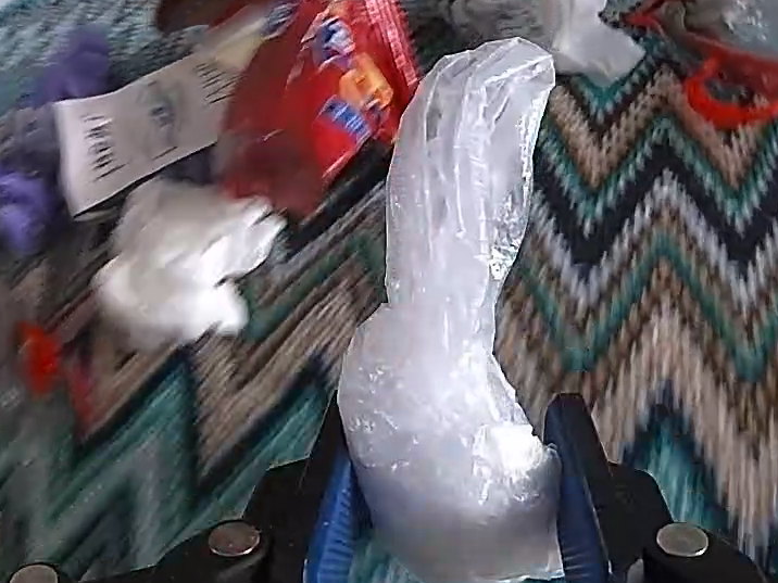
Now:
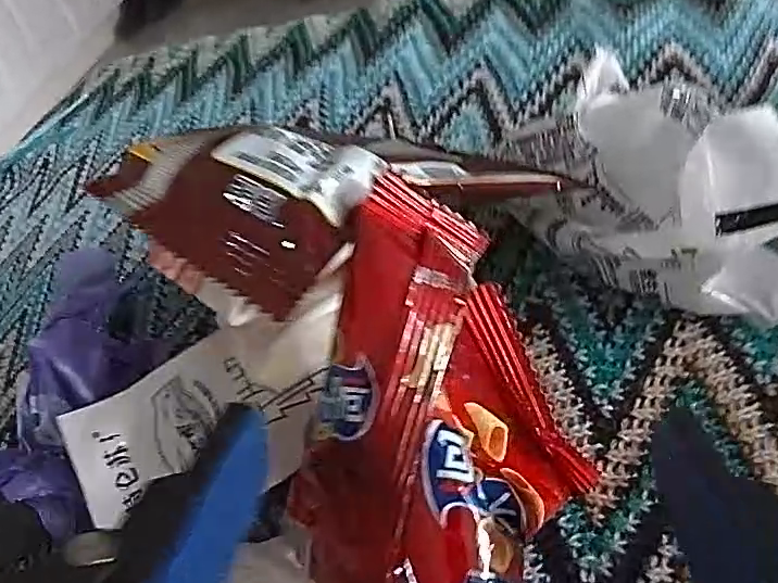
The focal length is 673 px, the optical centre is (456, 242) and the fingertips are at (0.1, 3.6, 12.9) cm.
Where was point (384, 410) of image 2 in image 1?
[298, 15]
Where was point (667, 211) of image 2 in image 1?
out of view
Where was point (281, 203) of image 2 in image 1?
out of view
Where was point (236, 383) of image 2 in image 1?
[202, 78]
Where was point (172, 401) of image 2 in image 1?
[150, 97]
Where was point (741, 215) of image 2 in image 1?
out of view
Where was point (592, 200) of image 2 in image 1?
out of view
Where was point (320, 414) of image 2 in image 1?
[259, 39]
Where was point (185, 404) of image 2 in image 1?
[160, 97]
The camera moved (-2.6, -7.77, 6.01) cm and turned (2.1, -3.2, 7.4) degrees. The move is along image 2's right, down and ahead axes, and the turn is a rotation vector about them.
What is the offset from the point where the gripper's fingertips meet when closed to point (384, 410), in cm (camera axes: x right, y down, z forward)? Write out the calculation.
In image 1: (298, 15)
Lens distortion: large, but it mostly cancels out here
With the camera's turn undone = (298, 15) rotated by (-2.1, 3.2, -7.4) degrees = (313, 64)
Disparity in y = 64 - 410 = -346 px
Pixels from centre = 64 - 242 = -178 px
Depth = (focal length * move down - pixels from centre * move ahead) / disparity = (673 * (-7.77) - (-178) * 6.01) / (-346) = (-5229.21 - (-1069.78)) / (-346) = -4159.43 / (-346) = 12.0 cm
Right of the camera = (x - centre x) * depth / focal length = (384 - 456) * 12.0 / 673 = -1.3 cm
Down from the camera = (y - centre y) * depth / focal length = (410 - 242) * 12.0 / 673 = 3.0 cm
From the fingertips = (right, down, depth) - fingertips = (-1.3, 3.0, 12.0) - (0.1, 3.6, 12.9) = (-1.4, -0.6, -0.9) cm
Would closing now pinch that exact spot? yes
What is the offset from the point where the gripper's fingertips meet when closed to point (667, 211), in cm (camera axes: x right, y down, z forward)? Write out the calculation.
In image 1: out of view, so can't triangulate
Depth by eye ~ 16.0 cm
Right of the camera ~ 5.2 cm
Down from the camera ~ -0.8 cm
From the fingertips = (right, down, depth) - fingertips = (5.2, -0.8, 16.0) - (0.1, 3.6, 12.9) = (5.1, -4.4, 3.1) cm
Would closing now pinch that exact spot? no
